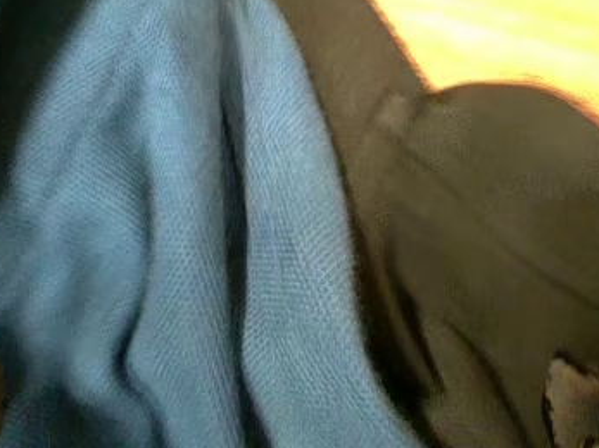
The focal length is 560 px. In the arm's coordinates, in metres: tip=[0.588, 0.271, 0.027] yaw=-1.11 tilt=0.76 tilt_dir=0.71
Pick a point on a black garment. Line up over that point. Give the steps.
Black garment: pixel (541, 248)
Going straight down, the gripper lands at: (292, 372)
Error right in the image ≈ 0.050 m
Error up in the image ≈ 0.025 m
Image right, in the arm's axes = (cos(yaw), sin(yaw)) = (cos(-1.11), sin(-1.11)) = (0.445, -0.896)
Image up, in the arm's axes = (-sin(yaw), cos(yaw)) = (0.896, 0.445)
Move = error right × image right + error up × image up = 0.050 × (0.445, -0.896) + 0.025 × (0.896, 0.445) = (0.045, -0.034) m
Goal = tip + move = (0.588, 0.271) + (0.045, -0.034) = (0.633, 0.237) m
Distance to move = √(0.045² + (-0.034)²) = 0.056 m
Lined up before the move (within 0.02 m)? 0.056 ≥ 0.02, so no
